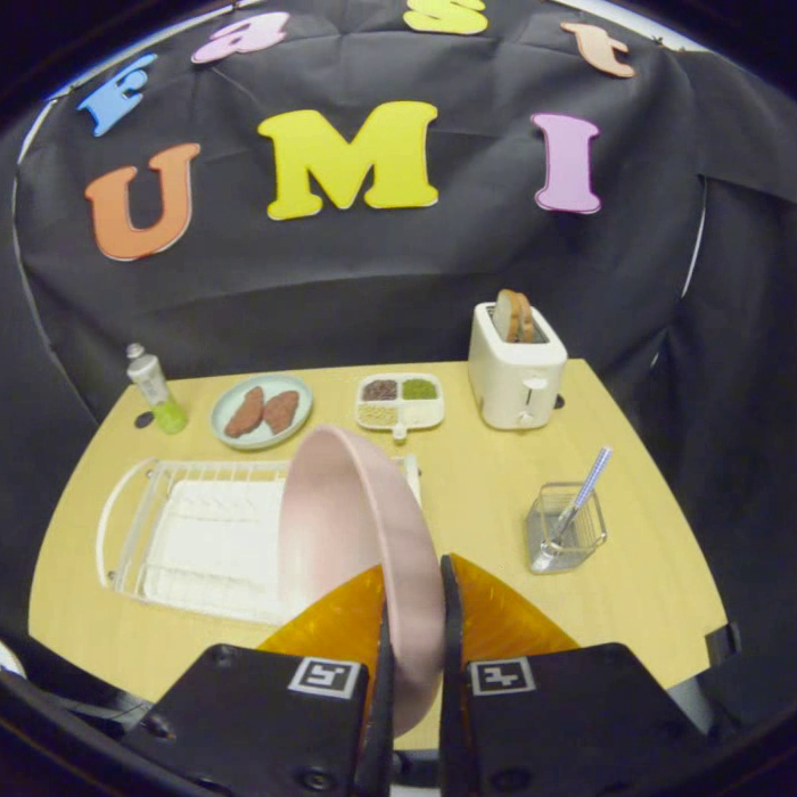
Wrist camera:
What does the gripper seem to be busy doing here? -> It seems to be moving a pink bowl at the white dish rack.
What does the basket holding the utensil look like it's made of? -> It looks like it is made of metal wire or mesh.
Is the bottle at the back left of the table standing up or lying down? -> standing upright
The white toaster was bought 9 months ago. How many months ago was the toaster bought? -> The toaster was bought 9 months ago.
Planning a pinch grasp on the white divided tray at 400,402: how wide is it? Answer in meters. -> 0.167 m wide.
